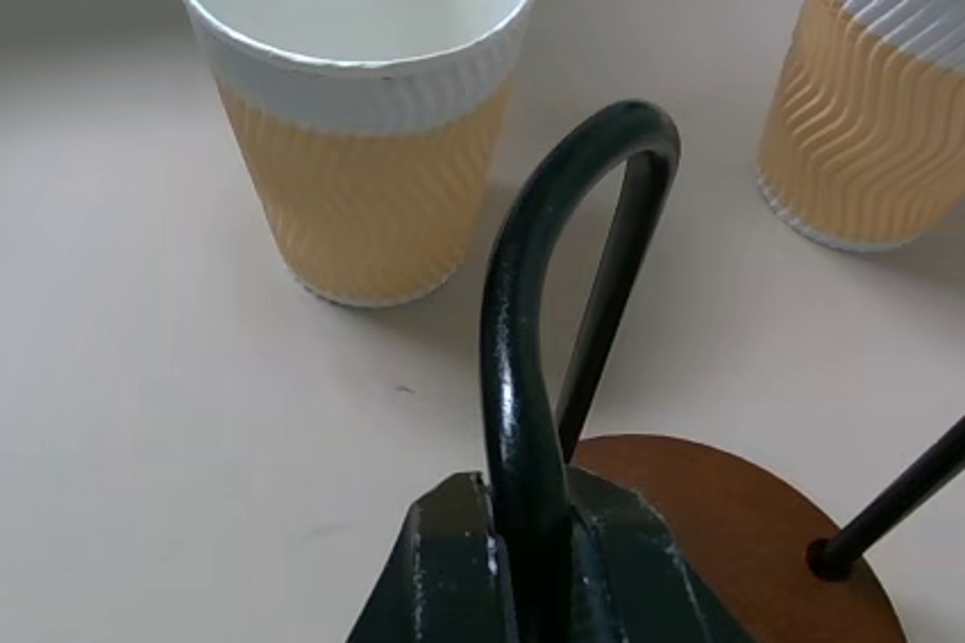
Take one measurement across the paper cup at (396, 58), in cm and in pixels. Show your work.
Physical size ≈ 6.8 cm
Edge pixels: (232, 122), (529, 8)
Size in the image = √((529 − 232)² + (122 − 8)²) = 318 px
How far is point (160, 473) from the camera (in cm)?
22.3
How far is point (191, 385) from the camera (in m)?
0.23
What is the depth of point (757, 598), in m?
0.20
